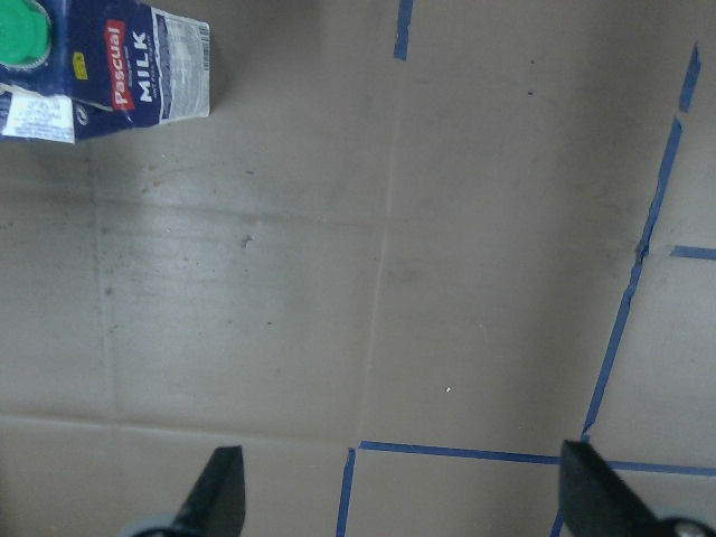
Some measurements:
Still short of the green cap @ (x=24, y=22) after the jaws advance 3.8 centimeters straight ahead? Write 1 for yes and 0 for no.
1
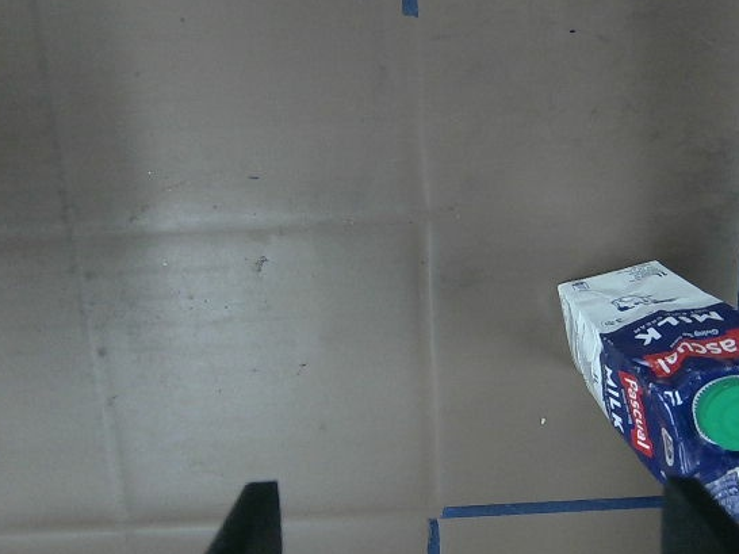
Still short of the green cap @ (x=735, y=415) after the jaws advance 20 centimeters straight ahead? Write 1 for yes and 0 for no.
0
